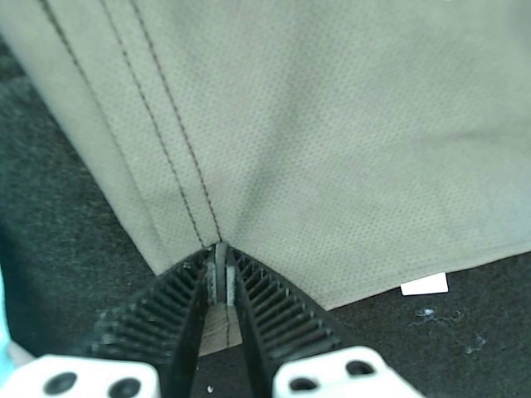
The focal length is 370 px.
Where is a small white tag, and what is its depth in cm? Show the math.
Position in the image: (424, 286)
Edges: (401, 289), (446, 282)
Size in pixels = √((446 − 401)² + (289 − 282)²) = 46 px
Real size ≈ 2.0 cm
Depth = focal length × real size / size in pixels = 370 × 2.0 / 46 = 16.1 cm
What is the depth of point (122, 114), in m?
0.13
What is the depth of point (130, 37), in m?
0.12
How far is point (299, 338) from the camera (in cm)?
10.0
